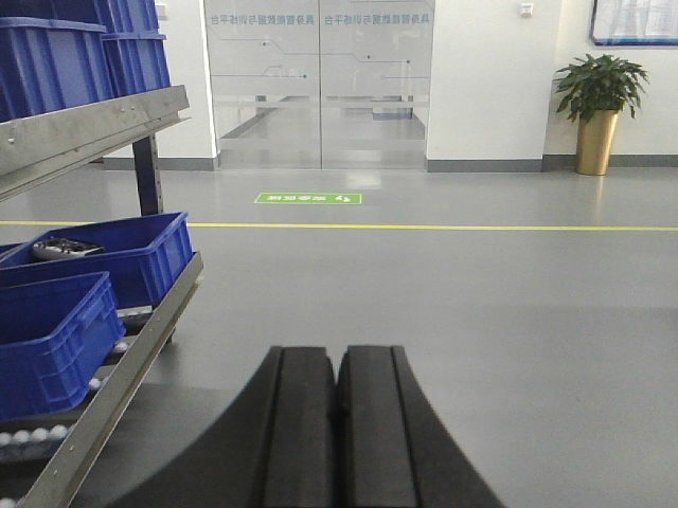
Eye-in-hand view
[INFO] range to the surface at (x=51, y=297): 1.17 m
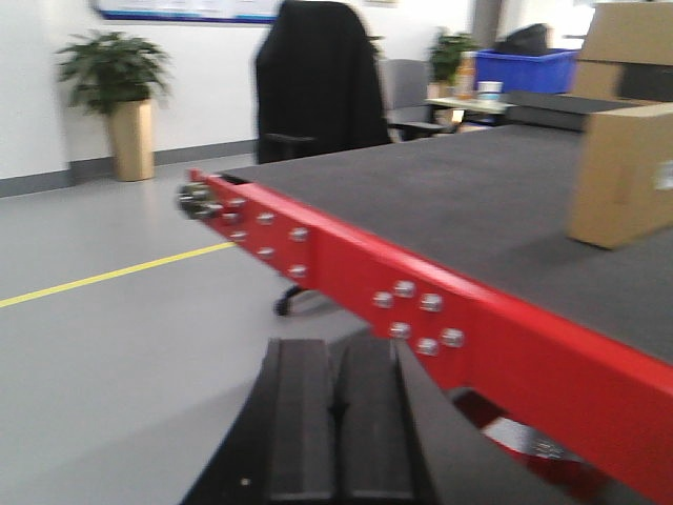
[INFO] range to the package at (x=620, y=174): 0.52 m
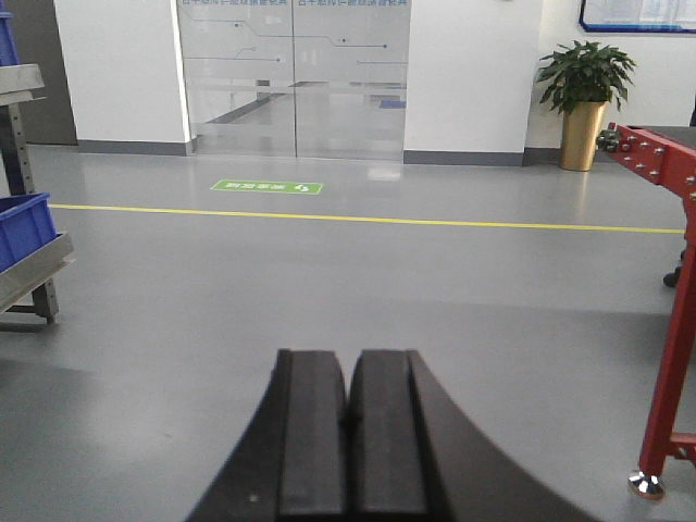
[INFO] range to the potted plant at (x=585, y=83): 3.84 m
